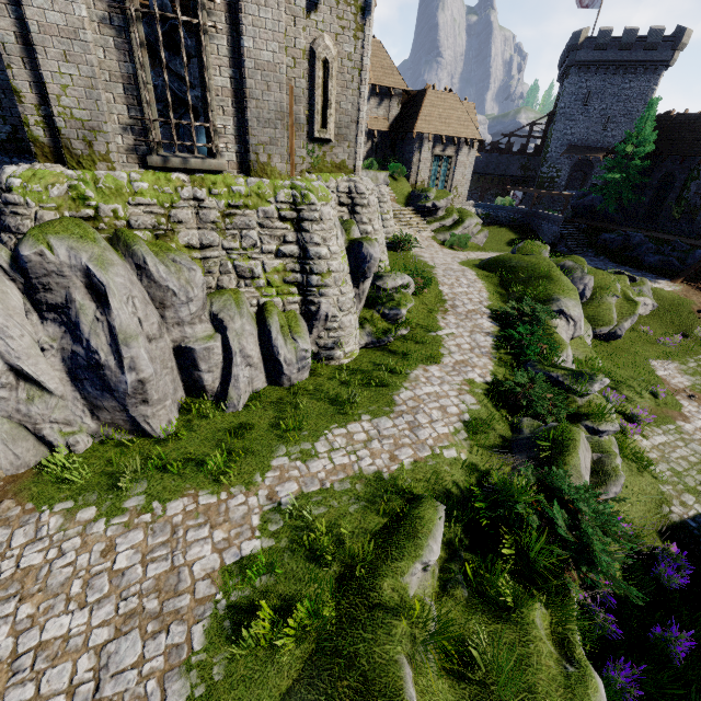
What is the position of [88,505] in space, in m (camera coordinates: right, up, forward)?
(-4.90, -2.89, 6.54)

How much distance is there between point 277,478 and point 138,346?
3883 millimetres

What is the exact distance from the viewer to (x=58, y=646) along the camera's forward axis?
16.0 ft

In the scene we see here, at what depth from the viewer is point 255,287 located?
9.77 meters

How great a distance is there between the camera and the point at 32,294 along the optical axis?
22.9 feet

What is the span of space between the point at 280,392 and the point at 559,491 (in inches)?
269

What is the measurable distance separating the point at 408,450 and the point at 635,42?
192 feet

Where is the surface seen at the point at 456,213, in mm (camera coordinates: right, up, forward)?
(8057, 10479, 26719)

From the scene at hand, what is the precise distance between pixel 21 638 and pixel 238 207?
350 inches

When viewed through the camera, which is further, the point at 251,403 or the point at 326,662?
the point at 251,403

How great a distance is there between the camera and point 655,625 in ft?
24.7

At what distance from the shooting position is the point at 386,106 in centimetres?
2938

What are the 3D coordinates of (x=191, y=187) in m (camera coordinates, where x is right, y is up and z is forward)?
(-3.88, 3.96, 8.54)

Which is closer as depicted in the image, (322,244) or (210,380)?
(210,380)

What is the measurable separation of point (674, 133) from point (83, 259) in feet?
145

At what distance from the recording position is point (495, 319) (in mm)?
14664

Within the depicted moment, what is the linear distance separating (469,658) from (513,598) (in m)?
1.17

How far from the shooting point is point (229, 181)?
887cm

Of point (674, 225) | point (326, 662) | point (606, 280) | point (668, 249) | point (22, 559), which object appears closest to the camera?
point (326, 662)

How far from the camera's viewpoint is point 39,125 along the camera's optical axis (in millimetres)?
7223

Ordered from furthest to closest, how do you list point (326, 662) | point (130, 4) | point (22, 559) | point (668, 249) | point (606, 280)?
point (668, 249) → point (606, 280) → point (130, 4) → point (22, 559) → point (326, 662)

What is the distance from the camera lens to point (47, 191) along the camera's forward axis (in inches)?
284

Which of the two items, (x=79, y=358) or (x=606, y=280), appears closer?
(x=79, y=358)
